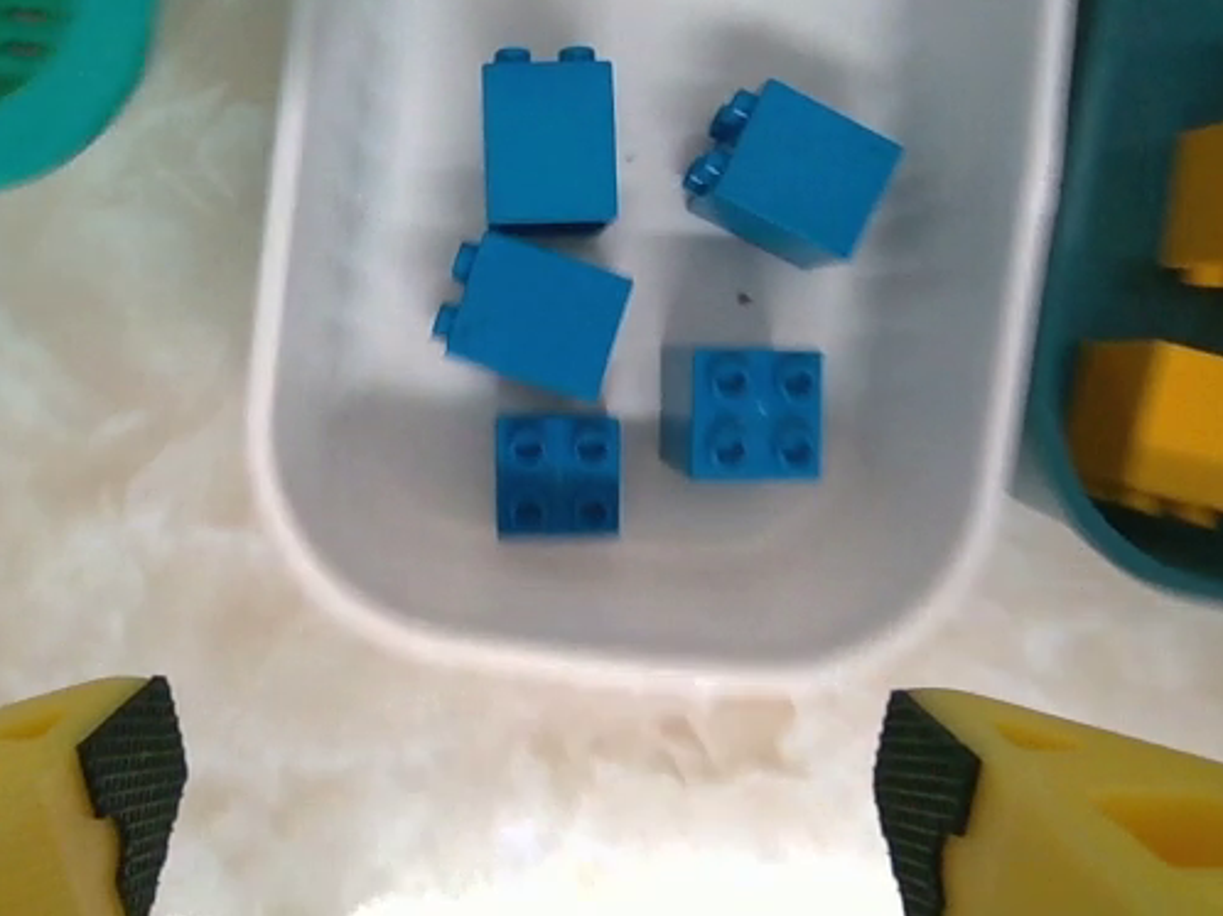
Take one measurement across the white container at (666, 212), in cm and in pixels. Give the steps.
Physical size ≈ 16.4 cm
Edges: (274, 173), (1041, 251)
Size in pixels = √((1041 − 274)² + (251 − 173)²) = 771 px
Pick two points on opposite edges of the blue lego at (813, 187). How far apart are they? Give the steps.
Physical size ≈ 4.8 cm
Edges: (711, 136), (869, 215)
Size in pixels = √((869 − 711)² + (215 − 136)²) = 177 px
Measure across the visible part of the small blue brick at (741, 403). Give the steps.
Physical size ≈ 3.1 cm
Edges: (741, 349), (741, 480)
Size in pixels = 480 − 349 = 131 px
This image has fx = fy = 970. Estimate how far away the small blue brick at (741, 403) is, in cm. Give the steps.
Depth = focal length × physical size / size in pixels = 970 × 3.1 / 131 = 23.0 cm
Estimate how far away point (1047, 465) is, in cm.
20.9
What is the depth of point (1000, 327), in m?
0.210
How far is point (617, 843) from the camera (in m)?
0.274
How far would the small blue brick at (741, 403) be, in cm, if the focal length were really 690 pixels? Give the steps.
Depth = focal length × physical size / size in pixels = 690 × 3.1 / 131 = 16.3 cm
